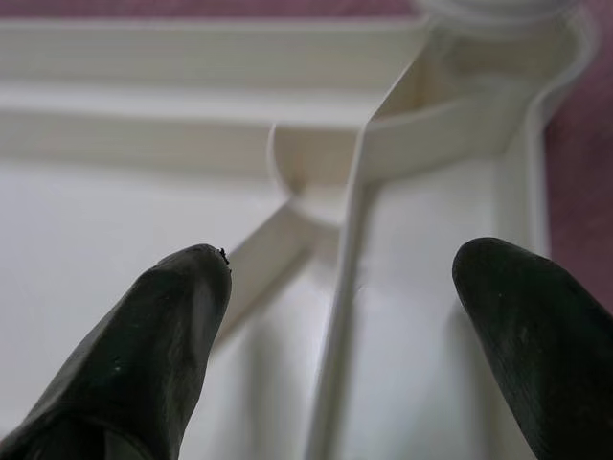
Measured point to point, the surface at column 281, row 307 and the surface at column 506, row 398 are 3.4 in apart.
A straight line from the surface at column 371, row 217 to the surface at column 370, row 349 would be 2.1 in long.
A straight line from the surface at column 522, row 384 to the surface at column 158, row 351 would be 2.5 in long.
